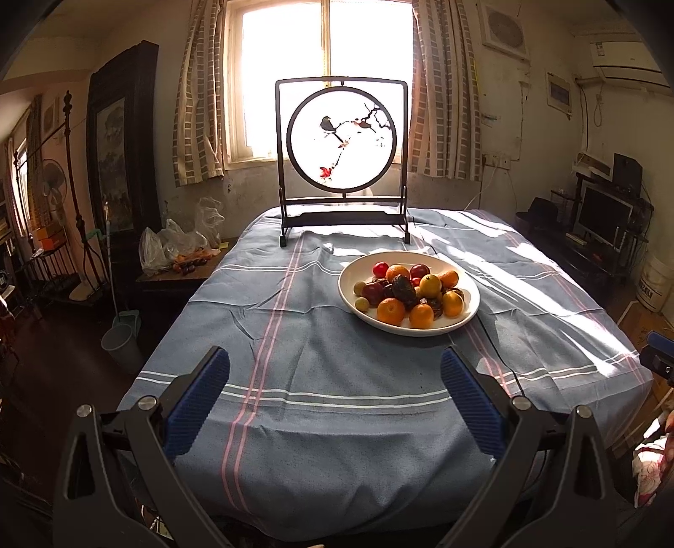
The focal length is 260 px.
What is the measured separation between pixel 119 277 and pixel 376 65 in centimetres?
207.6

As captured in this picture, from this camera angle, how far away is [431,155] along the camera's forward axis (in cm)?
111.1

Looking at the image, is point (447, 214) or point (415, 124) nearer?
point (447, 214)

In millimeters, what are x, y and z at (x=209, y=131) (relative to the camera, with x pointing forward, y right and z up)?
(1081, -651, 754)

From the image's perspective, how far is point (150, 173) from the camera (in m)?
1.239

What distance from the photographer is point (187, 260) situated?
116.5cm

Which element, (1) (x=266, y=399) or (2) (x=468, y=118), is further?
(2) (x=468, y=118)

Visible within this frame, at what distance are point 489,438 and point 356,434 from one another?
20.1 cm

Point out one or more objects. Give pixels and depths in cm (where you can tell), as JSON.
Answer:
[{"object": "blue striped tablecloth", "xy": [294, 337], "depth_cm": 38.7}, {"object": "monitor", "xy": [605, 219]}, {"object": "yellow citrus", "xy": [429, 284], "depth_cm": 40.4}, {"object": "black stand", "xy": [342, 143], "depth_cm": 63.4}, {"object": "white plate", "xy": [471, 313], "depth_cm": 37.2}]

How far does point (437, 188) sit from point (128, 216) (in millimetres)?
1898

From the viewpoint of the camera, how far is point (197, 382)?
0.262ft

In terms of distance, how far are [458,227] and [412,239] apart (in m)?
0.224

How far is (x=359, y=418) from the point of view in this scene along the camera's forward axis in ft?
0.865

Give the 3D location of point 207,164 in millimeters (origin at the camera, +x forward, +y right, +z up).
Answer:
(1110, -643, 567)

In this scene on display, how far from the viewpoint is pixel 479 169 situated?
1123 mm

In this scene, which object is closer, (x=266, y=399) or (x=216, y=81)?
(x=266, y=399)

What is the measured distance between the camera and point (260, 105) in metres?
1.216

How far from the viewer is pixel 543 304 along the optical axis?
42.2cm
